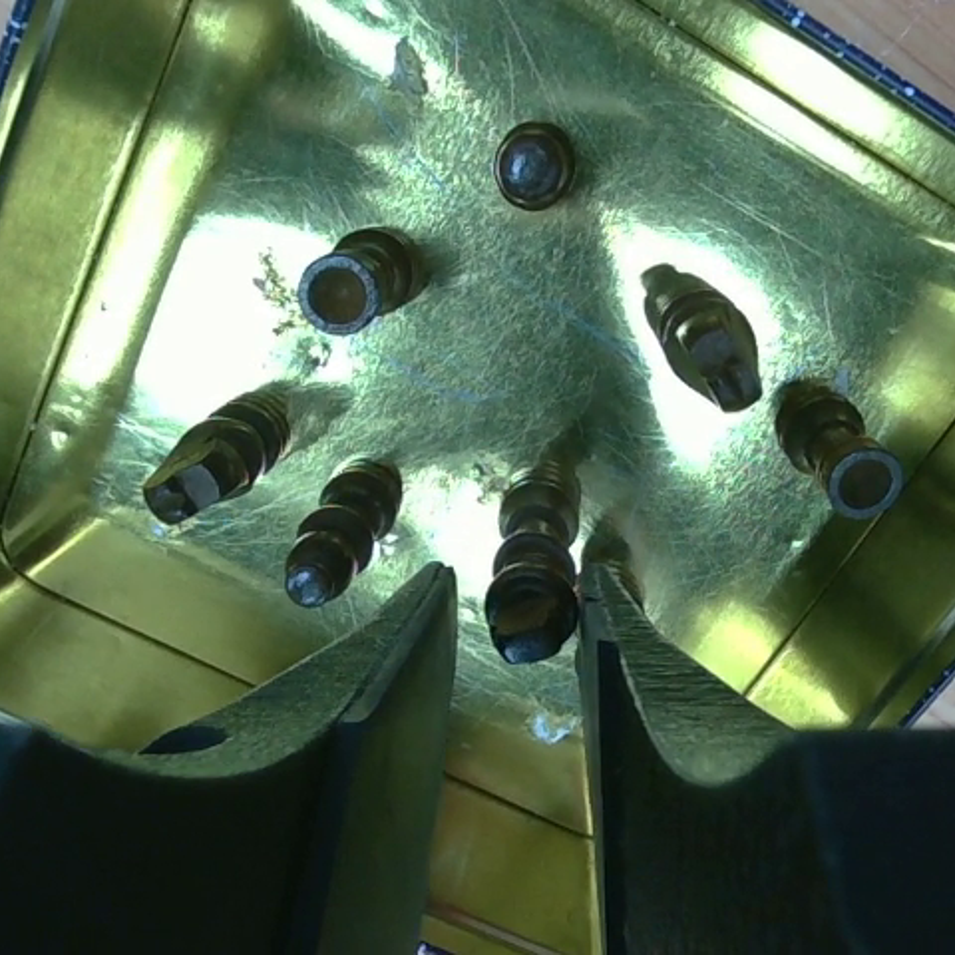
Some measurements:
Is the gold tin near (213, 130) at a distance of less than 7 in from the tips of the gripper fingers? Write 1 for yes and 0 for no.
1

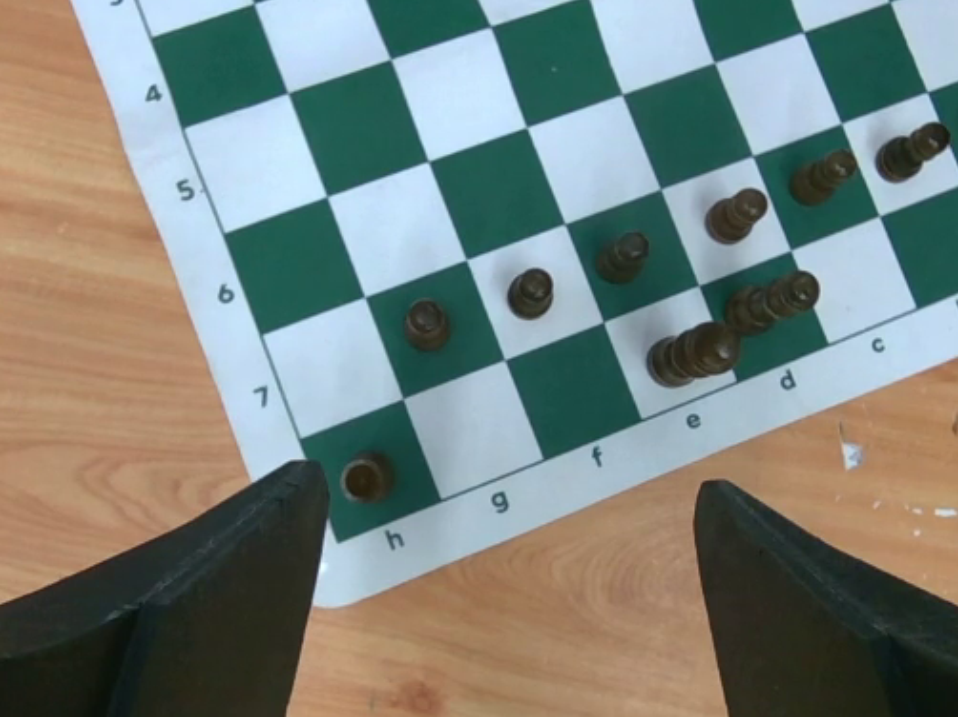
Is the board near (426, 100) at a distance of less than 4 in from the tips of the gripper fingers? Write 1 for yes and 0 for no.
0

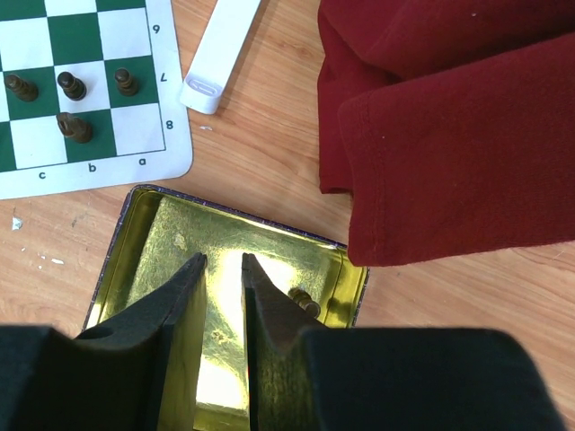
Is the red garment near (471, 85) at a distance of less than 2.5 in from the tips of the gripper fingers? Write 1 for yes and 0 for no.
0

